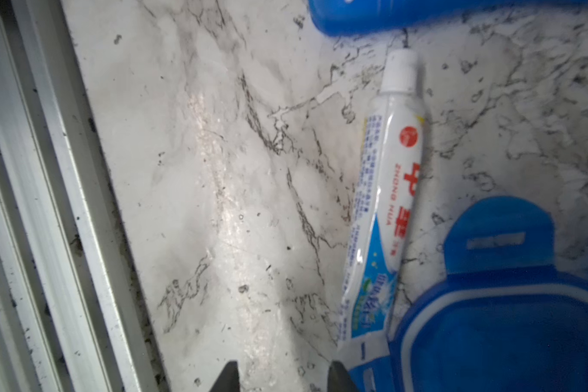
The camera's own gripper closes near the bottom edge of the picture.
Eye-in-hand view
> Looking at the wrist feed, should the fingers be moved up or down to point at the toothpaste tube at <387, 199>?
Options: up | down
up
> Which way must you shift to be aligned with the metal rail at <16, 190>: left or right?
Options: left | right
left
> How far should the end effector advance along its axis to be level with the toothpaste tube at <387, 199> in cm?
3.3 cm
> Sideways adjustment for the lid at <530, 369>?
Options: 9.2 cm left | 9.2 cm right
9.2 cm right
> how far forward along the gripper's pointing direction is the lid at <530, 369> relative to the finger tips
(in cm)
1.2 cm
> right shift needed to reach the toothpaste tube at <387, 199>?
Options: Yes | No
Yes
> What's the approach distance from the fingertips to the metal rail at <16, 190>?
Options: 4.8 cm | 9.8 cm | 14.0 cm | 6.8 cm
6.8 cm
